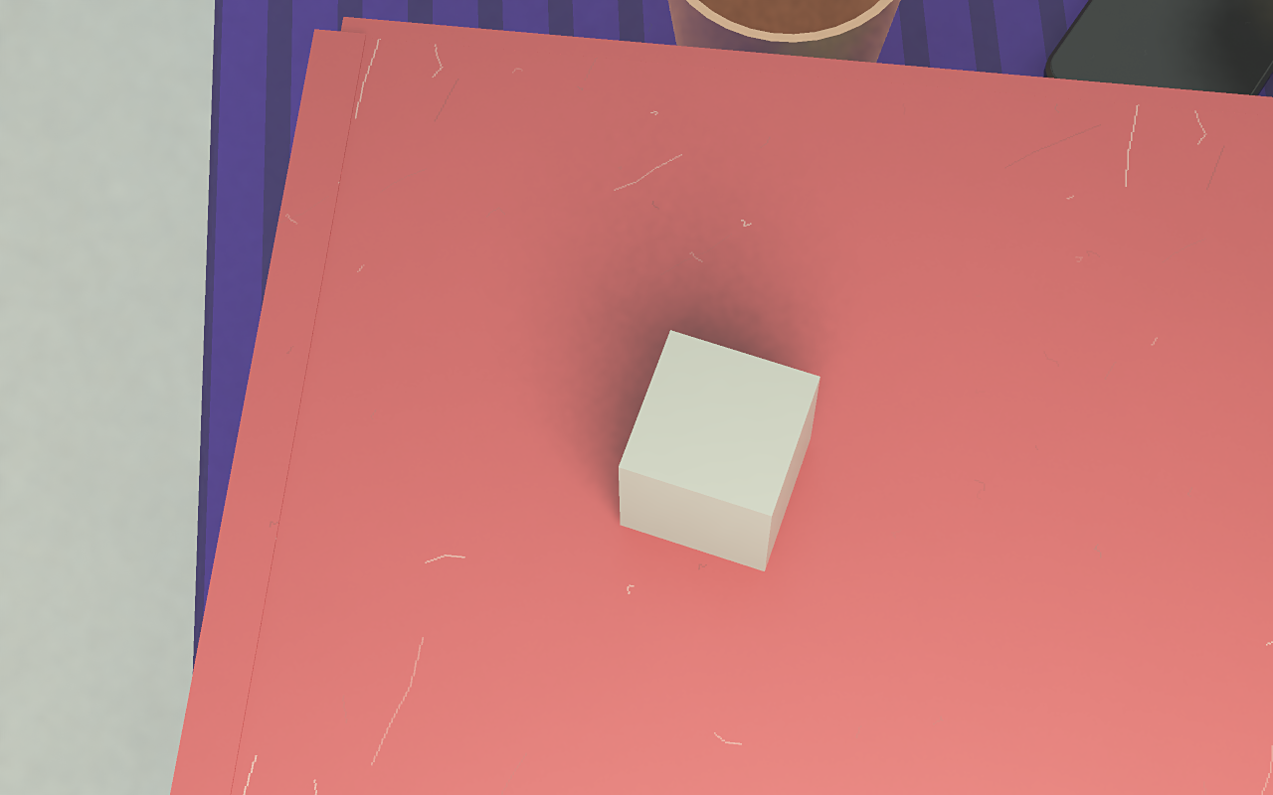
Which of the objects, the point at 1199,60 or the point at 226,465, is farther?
the point at 1199,60

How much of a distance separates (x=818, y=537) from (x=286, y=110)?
1.676ft

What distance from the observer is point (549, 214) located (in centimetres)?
41.6

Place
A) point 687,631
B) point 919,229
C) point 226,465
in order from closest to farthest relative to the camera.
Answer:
point 687,631 → point 919,229 → point 226,465

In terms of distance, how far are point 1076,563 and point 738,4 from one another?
0.486 meters

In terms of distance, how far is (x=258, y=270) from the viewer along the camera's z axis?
0.834 meters

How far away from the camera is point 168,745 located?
1637 mm

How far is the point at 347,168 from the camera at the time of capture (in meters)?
0.420

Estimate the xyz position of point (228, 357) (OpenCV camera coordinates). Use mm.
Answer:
(-141, -14, 820)

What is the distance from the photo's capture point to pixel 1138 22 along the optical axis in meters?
0.864

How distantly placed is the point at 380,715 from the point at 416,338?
0.067m

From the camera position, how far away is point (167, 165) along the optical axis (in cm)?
182.5

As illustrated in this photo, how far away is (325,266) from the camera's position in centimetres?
41.2

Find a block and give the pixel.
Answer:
[716, 449]

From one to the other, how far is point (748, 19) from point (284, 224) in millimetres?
462

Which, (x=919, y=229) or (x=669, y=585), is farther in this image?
(x=919, y=229)

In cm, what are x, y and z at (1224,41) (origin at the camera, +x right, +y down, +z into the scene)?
(21.4, -12.9, 86.1)

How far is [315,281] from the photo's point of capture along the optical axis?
16.14 inches
